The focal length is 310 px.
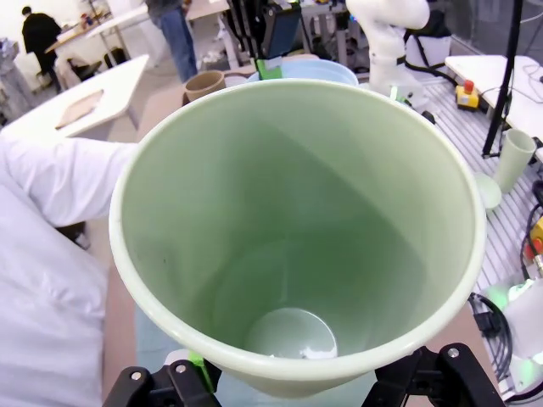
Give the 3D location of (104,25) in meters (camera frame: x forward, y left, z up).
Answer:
(2.742, 1.924, 2.124)

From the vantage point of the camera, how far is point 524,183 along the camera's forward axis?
655 mm

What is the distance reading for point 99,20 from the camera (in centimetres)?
318.2

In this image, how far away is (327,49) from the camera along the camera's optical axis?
2394 mm

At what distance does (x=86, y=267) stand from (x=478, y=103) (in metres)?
1.21

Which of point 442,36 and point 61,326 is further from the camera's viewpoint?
point 442,36

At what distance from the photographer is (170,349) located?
428mm

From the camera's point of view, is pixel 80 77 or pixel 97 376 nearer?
pixel 97 376

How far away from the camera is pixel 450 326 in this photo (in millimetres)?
376

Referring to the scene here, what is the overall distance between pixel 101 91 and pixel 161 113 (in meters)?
0.57

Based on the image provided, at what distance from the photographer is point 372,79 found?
0.89 meters

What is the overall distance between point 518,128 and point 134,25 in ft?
13.72

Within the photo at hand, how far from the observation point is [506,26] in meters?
2.37

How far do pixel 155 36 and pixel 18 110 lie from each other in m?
2.55

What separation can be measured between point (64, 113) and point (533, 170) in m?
1.82

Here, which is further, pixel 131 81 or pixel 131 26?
pixel 131 26

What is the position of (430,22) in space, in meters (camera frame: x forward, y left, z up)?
(1.818, -1.212, 1.418)

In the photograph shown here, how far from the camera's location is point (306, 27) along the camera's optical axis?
6.924 feet

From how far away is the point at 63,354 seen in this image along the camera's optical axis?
0.35m

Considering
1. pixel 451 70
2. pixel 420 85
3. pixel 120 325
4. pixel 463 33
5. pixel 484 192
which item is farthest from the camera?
pixel 463 33

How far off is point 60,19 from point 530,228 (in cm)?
558.3

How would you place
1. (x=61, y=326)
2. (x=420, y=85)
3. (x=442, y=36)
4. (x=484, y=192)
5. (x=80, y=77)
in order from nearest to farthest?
1. (x=61, y=326)
2. (x=484, y=192)
3. (x=420, y=85)
4. (x=442, y=36)
5. (x=80, y=77)

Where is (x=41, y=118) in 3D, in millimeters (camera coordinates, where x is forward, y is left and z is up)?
(1212, 1174, 462)
